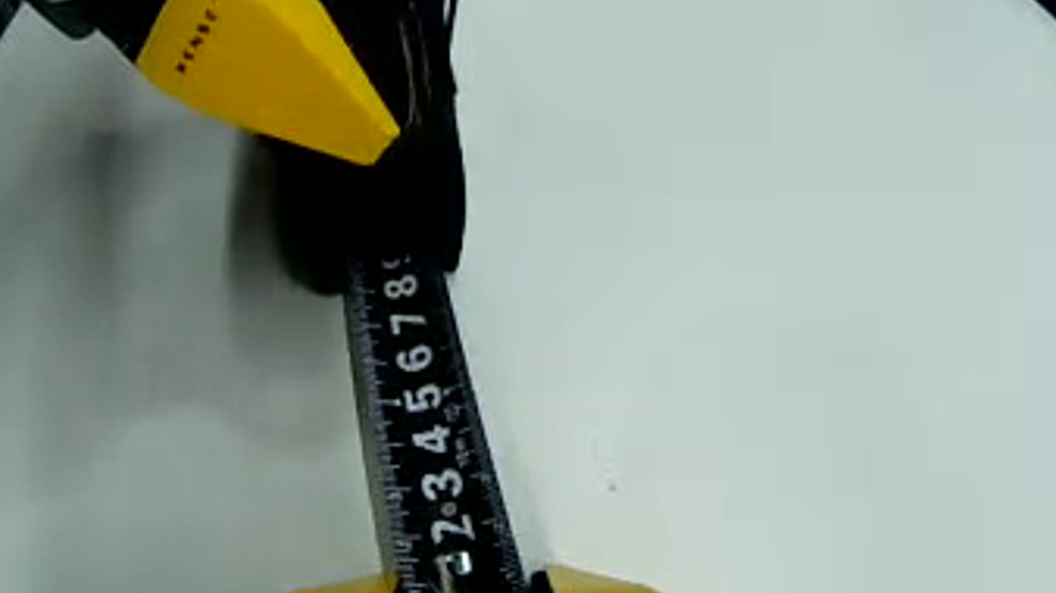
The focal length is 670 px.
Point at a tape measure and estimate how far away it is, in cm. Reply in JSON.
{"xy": [442, 513], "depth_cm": 11.7}
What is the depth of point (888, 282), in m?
0.15
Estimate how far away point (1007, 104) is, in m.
0.20
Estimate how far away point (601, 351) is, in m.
0.15
